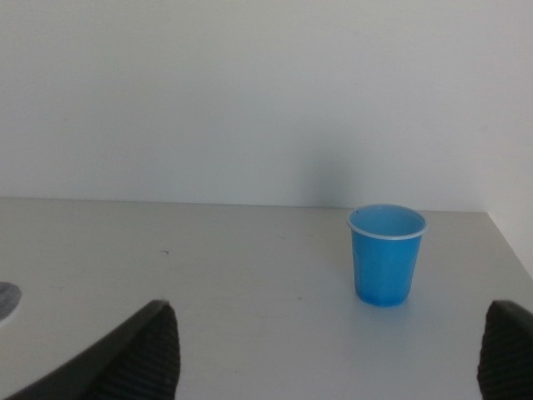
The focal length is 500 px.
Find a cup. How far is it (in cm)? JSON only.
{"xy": [385, 256], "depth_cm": 42.8}
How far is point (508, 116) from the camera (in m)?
0.608
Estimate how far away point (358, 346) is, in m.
0.403
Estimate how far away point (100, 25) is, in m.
0.593
